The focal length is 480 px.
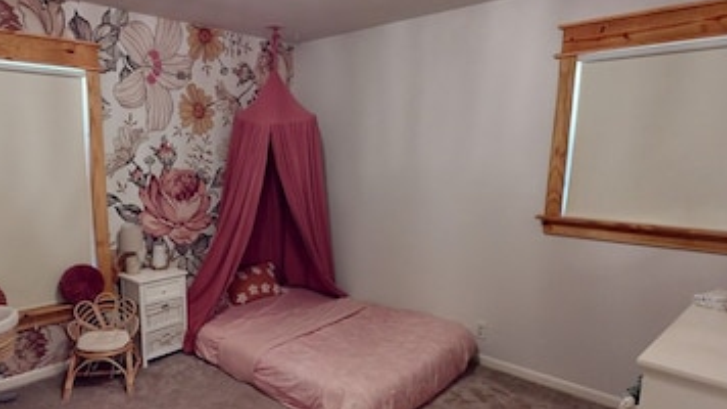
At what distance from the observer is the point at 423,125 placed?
3622 millimetres

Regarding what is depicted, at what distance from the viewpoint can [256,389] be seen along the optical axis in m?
2.83

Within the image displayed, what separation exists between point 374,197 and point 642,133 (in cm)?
171

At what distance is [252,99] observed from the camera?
404 centimetres

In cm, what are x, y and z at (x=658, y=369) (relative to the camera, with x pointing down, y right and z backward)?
(55, 93, -178)

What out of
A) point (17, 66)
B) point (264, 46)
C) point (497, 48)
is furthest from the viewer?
point (264, 46)

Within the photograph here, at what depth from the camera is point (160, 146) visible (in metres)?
3.36

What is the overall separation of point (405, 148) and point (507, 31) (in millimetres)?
970

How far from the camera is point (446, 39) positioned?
11.4ft

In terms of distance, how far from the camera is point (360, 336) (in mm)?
3172

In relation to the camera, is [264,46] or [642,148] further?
[264,46]

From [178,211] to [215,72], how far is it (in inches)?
44.5

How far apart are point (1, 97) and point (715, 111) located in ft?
12.4

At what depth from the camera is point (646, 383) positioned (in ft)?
5.96

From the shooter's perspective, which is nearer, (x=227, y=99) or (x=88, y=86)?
(x=88, y=86)

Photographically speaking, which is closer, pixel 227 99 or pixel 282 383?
pixel 282 383

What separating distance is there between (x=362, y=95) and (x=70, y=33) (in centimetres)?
212

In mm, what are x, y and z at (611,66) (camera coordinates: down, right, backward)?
(-730, 1276, -2985)

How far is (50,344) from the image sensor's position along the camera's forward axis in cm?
277

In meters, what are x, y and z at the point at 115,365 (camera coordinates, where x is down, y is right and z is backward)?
(1.00, -1.56, -2.72)

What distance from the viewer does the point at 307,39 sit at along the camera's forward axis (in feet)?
13.6

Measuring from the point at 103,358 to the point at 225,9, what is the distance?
7.73 ft

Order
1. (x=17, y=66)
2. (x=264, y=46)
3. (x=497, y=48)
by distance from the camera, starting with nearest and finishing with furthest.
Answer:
(x=17, y=66)
(x=497, y=48)
(x=264, y=46)
